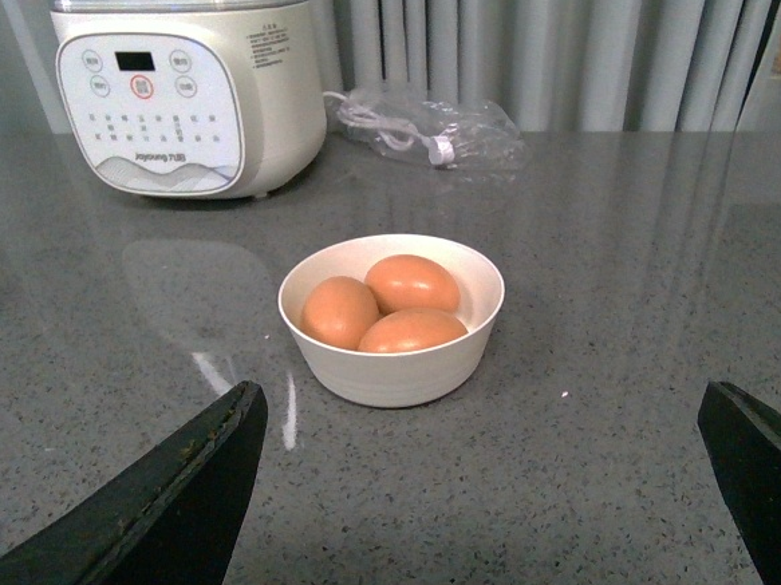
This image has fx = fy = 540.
Query: Is the bowl located at (393, 364) to your left, gripper-wise? Reply YES or NO.
Result: YES
Query: how far is the bowl located at (393, 364) in front of gripper along the direction its pointing
Result: 111 millimetres
